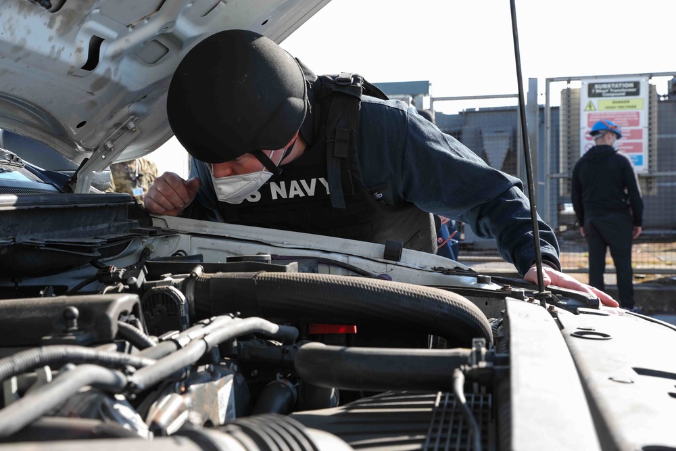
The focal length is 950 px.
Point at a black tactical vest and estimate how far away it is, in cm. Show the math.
Position in the image: (333, 181)
Opposite edges: (307, 118), (408, 248)
Apparent size = √((408 − 307)² + (248 − 118)²) = 165 px
Real size ≈ 32.8 cm
Depth = focal length × real size / apparent size = 950 × 32.8 / 165 = 188.8 cm
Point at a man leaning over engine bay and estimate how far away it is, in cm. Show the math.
Position in the image: (330, 158)
Opposite edges: (167, 101), (617, 303)
Apparent size = √((617 − 167)² + (303 − 101)²) = 493 px
Real size ≈ 96.4 cm
Depth = focal length × real size / apparent size = 950 × 96.4 / 493 = 185.8 cm
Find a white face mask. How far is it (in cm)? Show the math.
Position in the image: (241, 183)
Opposite edges: (215, 194), (283, 154)
Apparent size = √((283 − 215)² + (194 − 154)²) = 79 px
Real size ≈ 14.5 cm
Depth = focal length × real size / apparent size = 950 × 14.5 / 79 = 174.4 cm
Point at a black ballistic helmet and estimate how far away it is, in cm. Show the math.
Position in the image: (236, 97)
Opposite edges: (170, 122), (302, 73)
Apparent size = √((302 − 170)² + (122 − 73)²) = 141 px
Real size ≈ 24.4 cm
Depth = focal length × real size / apparent size = 950 × 24.4 / 141 = 164.4 cm
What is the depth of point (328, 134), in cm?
184.4
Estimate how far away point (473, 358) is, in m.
1.167
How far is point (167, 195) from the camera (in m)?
1.864
